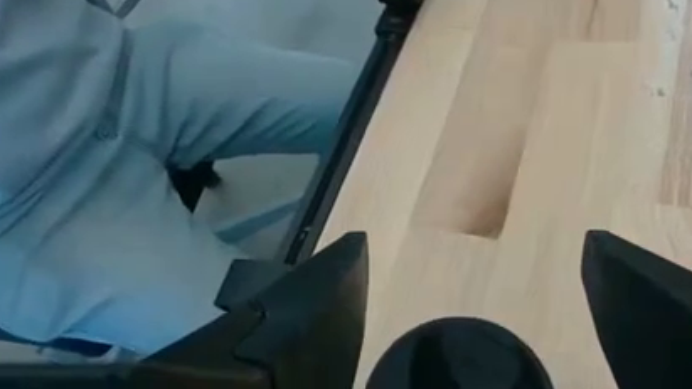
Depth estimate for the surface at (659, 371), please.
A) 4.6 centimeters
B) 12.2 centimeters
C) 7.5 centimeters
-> C
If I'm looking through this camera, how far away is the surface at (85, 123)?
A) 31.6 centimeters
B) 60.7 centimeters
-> B
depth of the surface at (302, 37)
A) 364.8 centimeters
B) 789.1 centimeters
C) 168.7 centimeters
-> C
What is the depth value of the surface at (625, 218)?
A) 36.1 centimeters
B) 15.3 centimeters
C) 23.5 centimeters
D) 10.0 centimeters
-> C
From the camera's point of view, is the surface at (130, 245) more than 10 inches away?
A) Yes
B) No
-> A
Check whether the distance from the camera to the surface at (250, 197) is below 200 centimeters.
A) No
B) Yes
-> B
